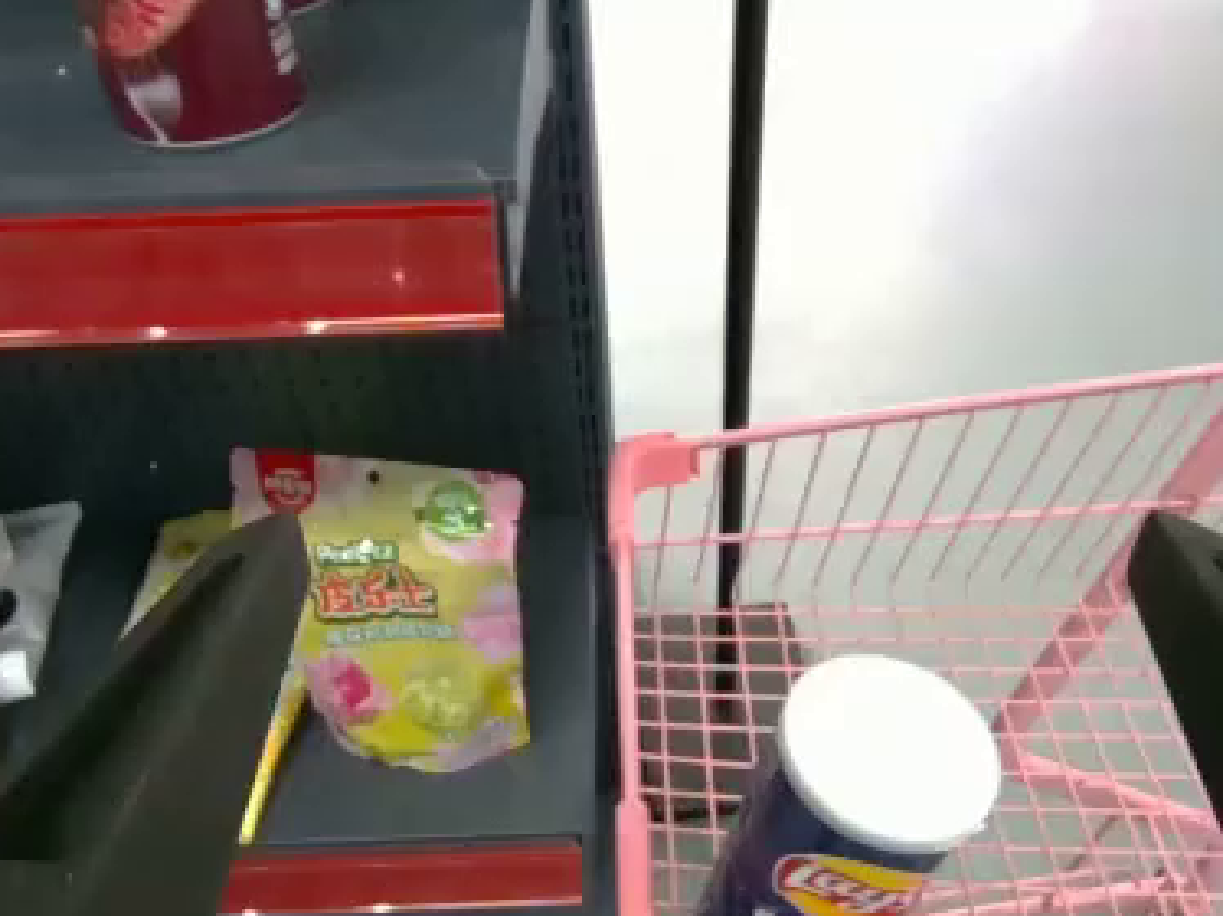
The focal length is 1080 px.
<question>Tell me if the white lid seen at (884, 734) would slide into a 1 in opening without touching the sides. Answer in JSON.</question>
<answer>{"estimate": false}</answer>
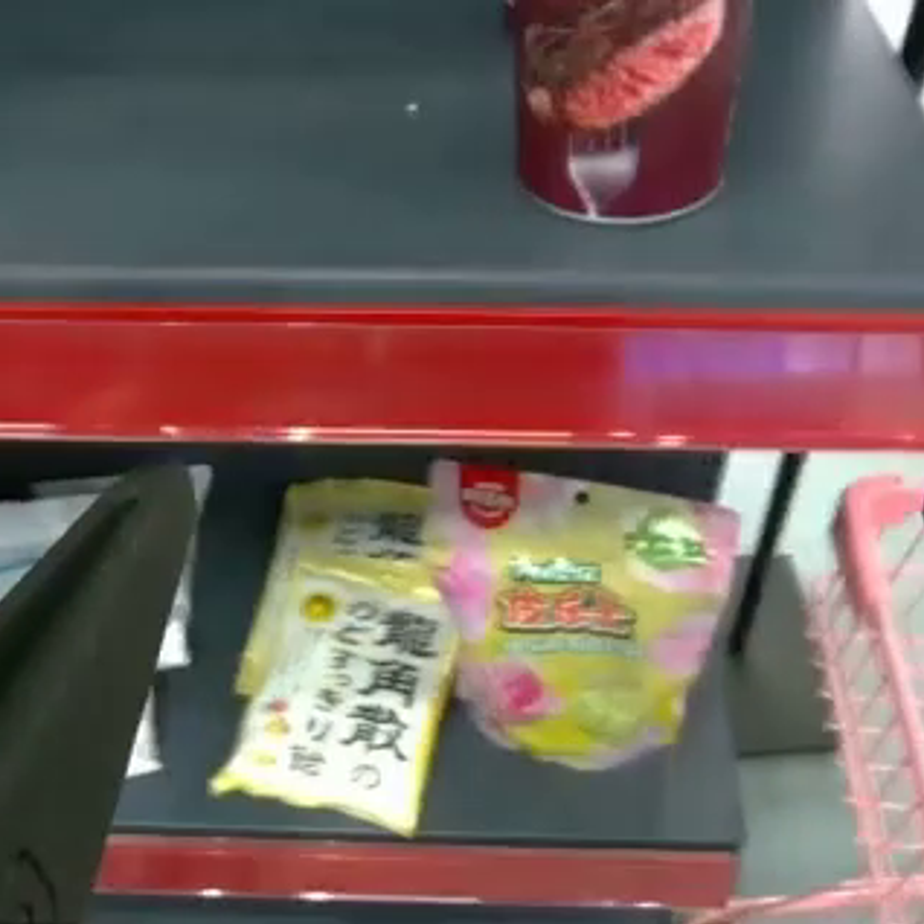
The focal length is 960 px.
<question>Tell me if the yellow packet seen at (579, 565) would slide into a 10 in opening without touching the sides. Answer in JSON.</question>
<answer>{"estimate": true}</answer>
